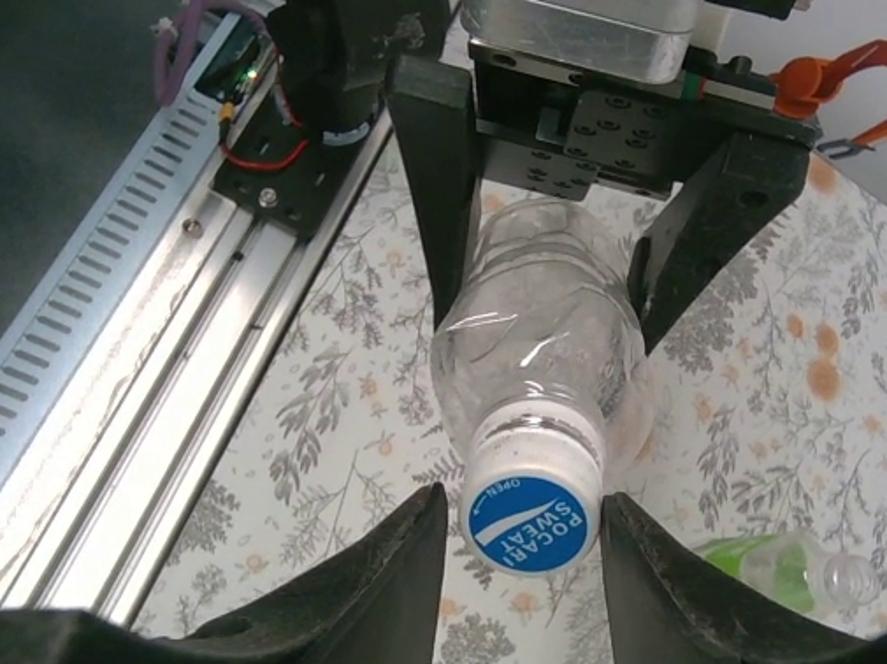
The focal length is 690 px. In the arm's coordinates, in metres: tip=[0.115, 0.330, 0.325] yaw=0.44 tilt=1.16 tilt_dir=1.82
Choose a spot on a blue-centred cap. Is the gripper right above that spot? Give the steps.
Blue-centred cap: pixel (533, 510)
Going straight down, the gripper lands at: (520, 507)
Error right in the image: about -0.002 m
Error up in the image: about -0.001 m
Image right, in the arm's axes = (cos(yaw), sin(yaw)) = (cos(0.44), sin(0.44)) = (0.905, 0.426)
Image up, in the arm's axes = (-sin(yaw), cos(yaw)) = (-0.426, 0.905)
Move = error right * image right + error up * image up = -0.002 * (0.905, 0.426) + (-0.001) * (-0.426, 0.905) = (-0.001, -0.002) m
Target = tip + move = (0.115, 0.330) + (-0.001, -0.002) = (0.114, 0.328) m
Distance to move = sqrt((-0.001)^2 + (-0.002)^2) = 0.002 m
Lined up (within 0.02 m)? 0.002 < 0.02, so yes
